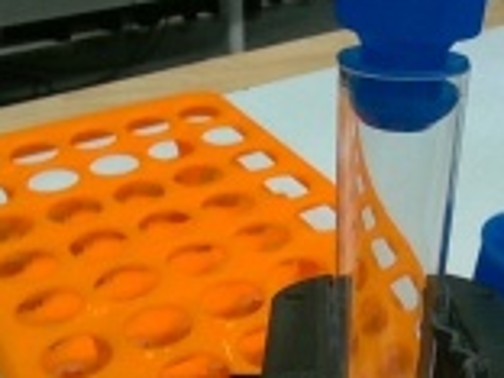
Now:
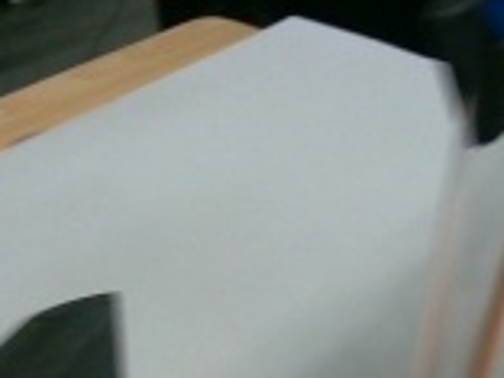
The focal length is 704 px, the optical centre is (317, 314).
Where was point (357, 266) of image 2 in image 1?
out of view
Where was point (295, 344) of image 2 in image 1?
out of view
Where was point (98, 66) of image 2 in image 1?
hidden
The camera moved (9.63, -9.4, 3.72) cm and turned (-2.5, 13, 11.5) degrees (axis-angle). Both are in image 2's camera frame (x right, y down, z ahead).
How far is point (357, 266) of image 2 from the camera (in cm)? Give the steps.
In image 1: out of view, so can't triangulate
Depth by eye ≈ 35.4 cm
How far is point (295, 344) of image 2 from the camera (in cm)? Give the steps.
In image 1: out of view, so can't triangulate
Depth by eye ≈ 31.3 cm
